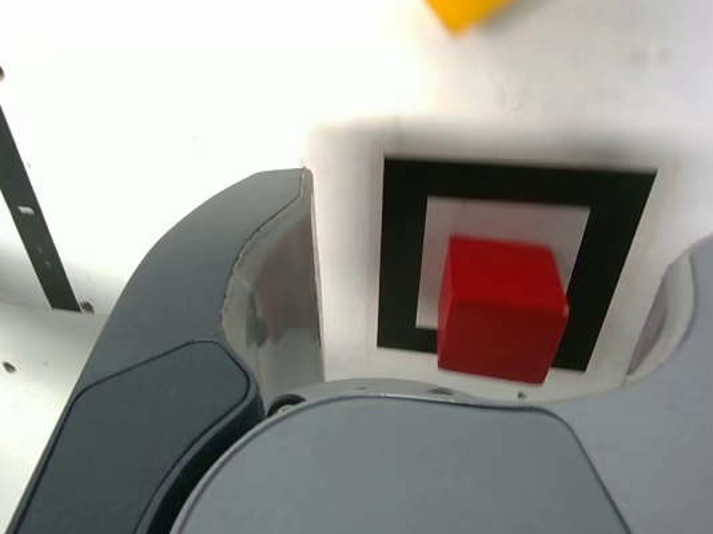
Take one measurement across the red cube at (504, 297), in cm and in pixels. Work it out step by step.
True size ≈ 5.5 cm
Endpoints: (494, 377), (512, 240)
Size in the image = √((512 − 494)² + (377 − 240)²) = 138 px
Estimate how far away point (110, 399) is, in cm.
6.9
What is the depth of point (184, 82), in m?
0.21
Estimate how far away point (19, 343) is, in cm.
33.0
